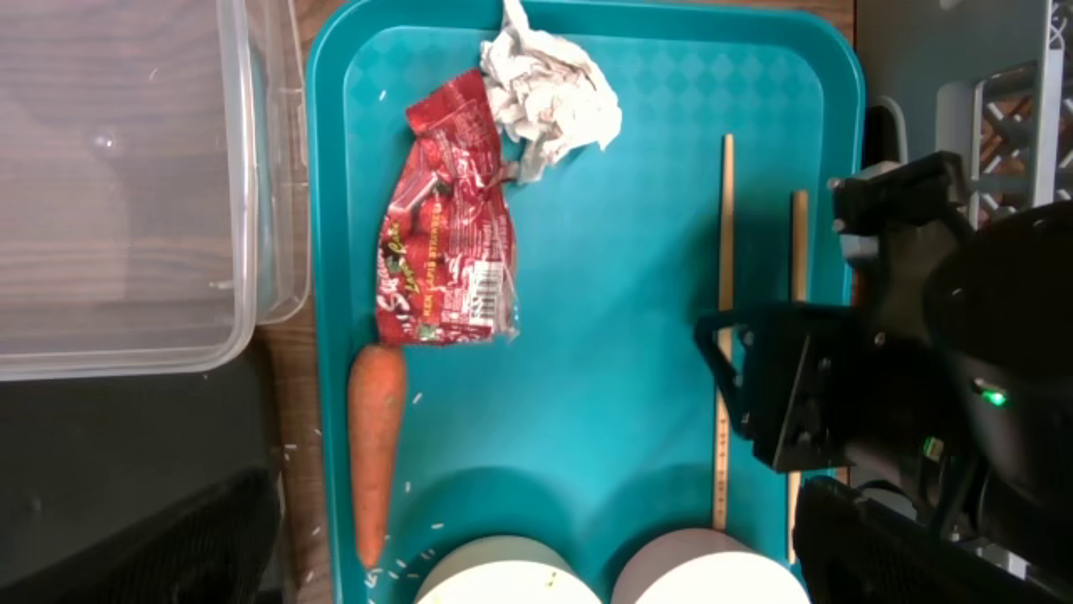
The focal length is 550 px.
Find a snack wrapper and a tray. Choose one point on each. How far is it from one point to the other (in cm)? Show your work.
Snack wrapper: at (445, 252), depth ≈ 27.8 cm
Tray: at (557, 437), depth ≈ 32.4 cm
Offset in the image plane ≈ 12.1 cm
Depth offset = 32.4 - 27.8 = 4.6 cm
Distance = √(offset in the image plane² + depth offset²) = √(12.1² + 4.6²) = 12.9 cm
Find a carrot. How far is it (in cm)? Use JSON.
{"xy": [378, 371], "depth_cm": 27.8}
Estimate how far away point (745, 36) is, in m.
0.304
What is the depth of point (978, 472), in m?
0.170
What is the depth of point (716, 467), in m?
0.342
